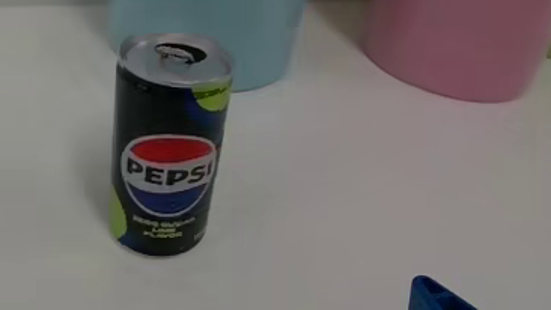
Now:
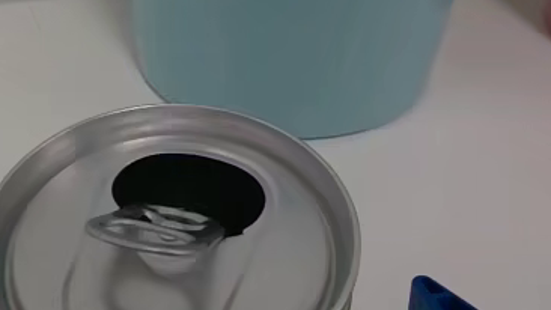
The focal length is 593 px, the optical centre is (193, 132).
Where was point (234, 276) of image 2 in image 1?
[199, 67]
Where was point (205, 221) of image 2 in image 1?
[188, 56]
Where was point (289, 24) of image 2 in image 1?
[211, 21]
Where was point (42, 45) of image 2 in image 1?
[47, 34]
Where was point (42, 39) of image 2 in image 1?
[46, 30]
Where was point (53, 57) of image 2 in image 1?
[56, 41]
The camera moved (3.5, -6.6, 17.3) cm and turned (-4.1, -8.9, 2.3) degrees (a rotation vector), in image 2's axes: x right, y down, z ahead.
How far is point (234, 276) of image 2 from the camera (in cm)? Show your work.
In image 1: (199, 67)
Lens distortion: small
Without the rotation = (199, 67) rotated by (4.1, 8.9, -2.3) degrees = (289, 20)
Disparity in y = 20 − 276 = -256 px
Pixels from centre = 20 − 132 = -112 px
Depth = (focal length × move down − pixels from centre × move ahead) / disparity = (593 × (-6.6) − (-112) × 17.3) / (-256) = (-3913.8 − (-1937.6)) / (-256) = -1976.2 / (-256) = 7.7 cm
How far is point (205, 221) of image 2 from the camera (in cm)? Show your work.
In image 1: (188, 56)
Lens distortion: small
Without the rotation = (188, 56) rotated by (4.1, 8.9, -2.3) degrees = (277, 10)
Disparity in y = 10 − 221 = -211 px
Pixels from centre = 10 − 132 = -122 px
Depth = (focal length × move down − pixels from centre × move ahead) / disparity = (593 × (-6.6) − (-122) × 17.3) / (-211) = (-3913.8 − (-2110.6)) / (-211) = -1803.2 / (-211) = 8.5 cm
